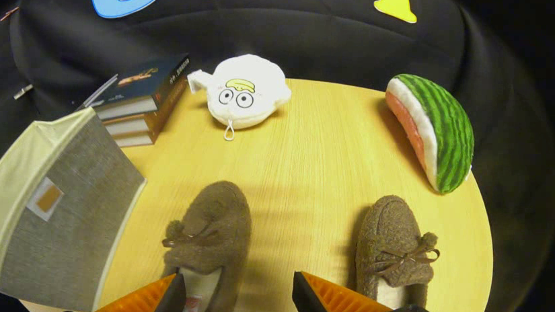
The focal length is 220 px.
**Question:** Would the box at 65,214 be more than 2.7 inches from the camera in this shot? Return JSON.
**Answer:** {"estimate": true}

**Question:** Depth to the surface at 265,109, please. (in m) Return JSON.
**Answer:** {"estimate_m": 0.40}

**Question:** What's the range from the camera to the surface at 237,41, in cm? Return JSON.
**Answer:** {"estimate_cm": 63}

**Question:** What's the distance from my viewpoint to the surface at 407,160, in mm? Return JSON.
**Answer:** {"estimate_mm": 370}

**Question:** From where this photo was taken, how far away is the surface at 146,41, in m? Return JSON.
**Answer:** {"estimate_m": 0.58}

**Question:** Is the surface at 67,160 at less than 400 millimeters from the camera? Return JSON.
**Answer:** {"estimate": true}

